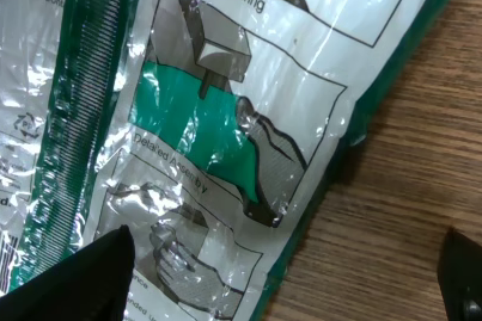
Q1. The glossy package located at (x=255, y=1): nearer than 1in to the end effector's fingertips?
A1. no

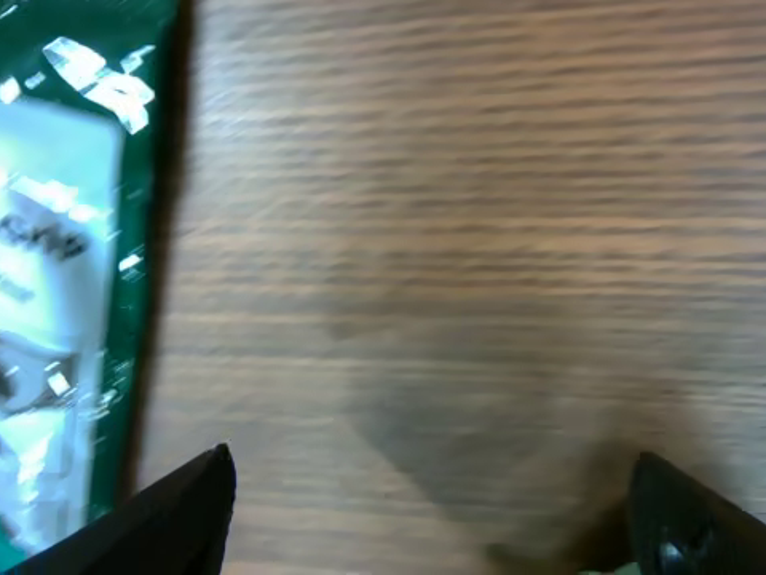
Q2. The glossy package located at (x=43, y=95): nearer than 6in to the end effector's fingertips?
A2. yes

